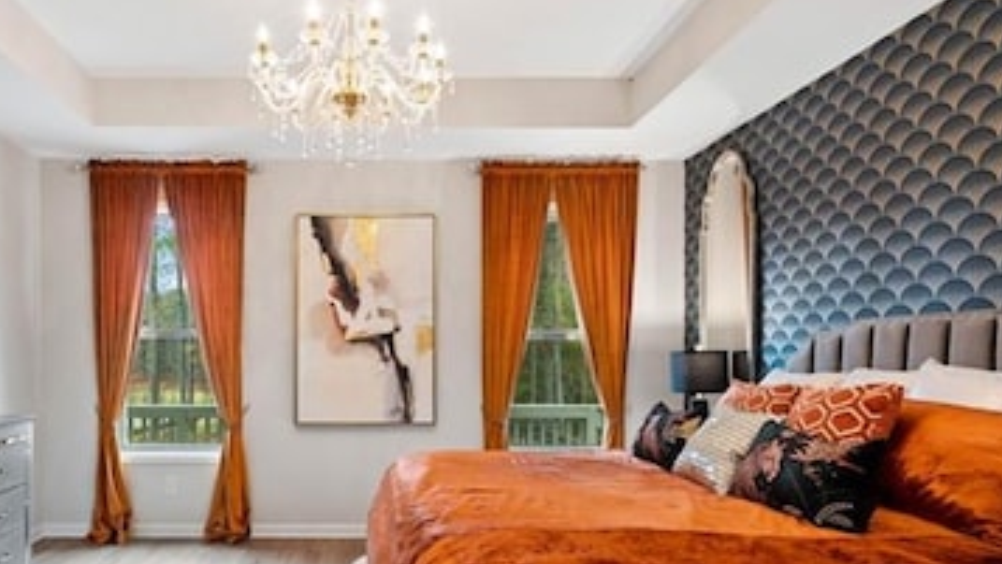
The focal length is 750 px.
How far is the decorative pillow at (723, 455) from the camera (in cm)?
255.7
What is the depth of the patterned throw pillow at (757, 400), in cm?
277.6
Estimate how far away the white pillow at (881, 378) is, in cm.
285.9
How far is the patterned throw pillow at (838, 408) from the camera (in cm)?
222.5
